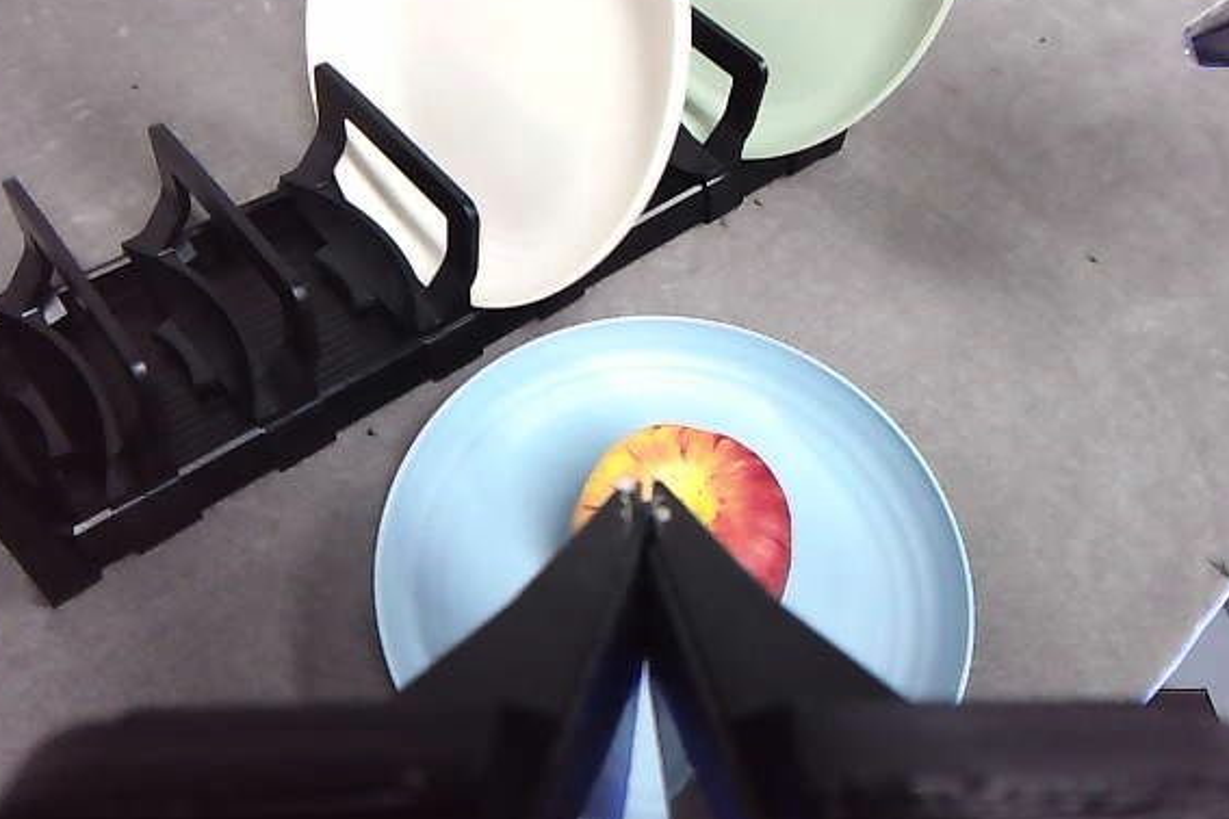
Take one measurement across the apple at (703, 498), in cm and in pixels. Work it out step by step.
Actual size ~ 6.5 cm
Endpoints: (599, 463), (790, 529)
Size in pixels = sqrt((790 - 599)**2 + (529 - 463)**2) = 202 px
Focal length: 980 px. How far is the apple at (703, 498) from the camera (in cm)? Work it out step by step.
Distance from the camera = focal length * actual size / size in pixels = 980 * 6.5 / 202 = 31.5 cm
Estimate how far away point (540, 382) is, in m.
0.385
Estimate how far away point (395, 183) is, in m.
0.434
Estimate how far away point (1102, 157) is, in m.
0.534
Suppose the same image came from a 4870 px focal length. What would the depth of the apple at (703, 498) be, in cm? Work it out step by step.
Distance from the camera = focal length * actual size / size in pixels = 4870 * 6.5 / 202 = 156.7 cm
